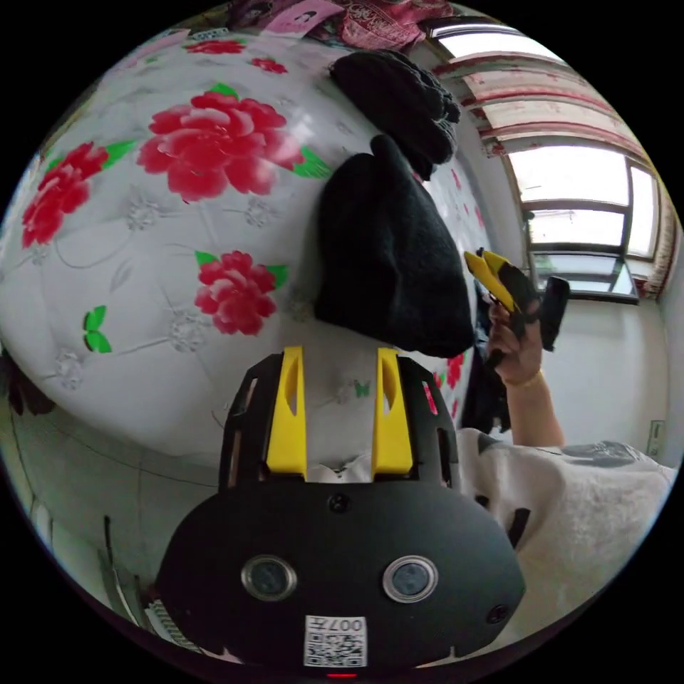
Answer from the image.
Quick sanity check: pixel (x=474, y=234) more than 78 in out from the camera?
No.

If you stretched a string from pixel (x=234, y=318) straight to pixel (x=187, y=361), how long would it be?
2.4 in.

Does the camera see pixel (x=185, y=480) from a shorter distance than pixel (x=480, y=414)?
Yes.

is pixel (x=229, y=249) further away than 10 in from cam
No.

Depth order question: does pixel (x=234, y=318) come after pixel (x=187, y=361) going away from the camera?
Yes.

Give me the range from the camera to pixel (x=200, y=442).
6.1 in.

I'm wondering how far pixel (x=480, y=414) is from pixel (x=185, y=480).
39.7 in.

